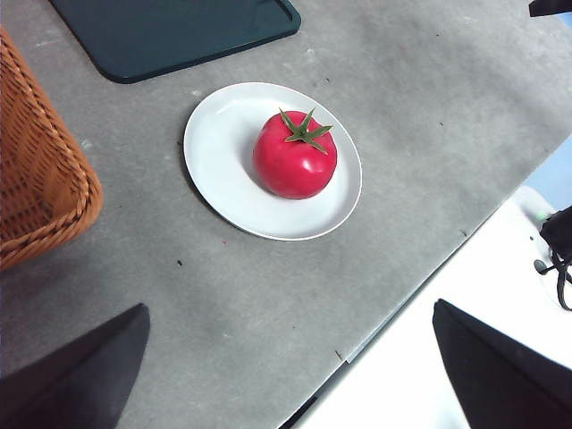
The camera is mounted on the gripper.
Measured from the camera, the wicker basket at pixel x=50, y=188 is 30.8 centimetres away.
The Euclidean distance from the gripper fingertips to the tomato is 25.9 centimetres.
The separation between the fingertips and the white plate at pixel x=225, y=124 measures 33.1 centimetres.
The left-right offset of the wicker basket with respect to the end effector is 18.4 centimetres to the left.
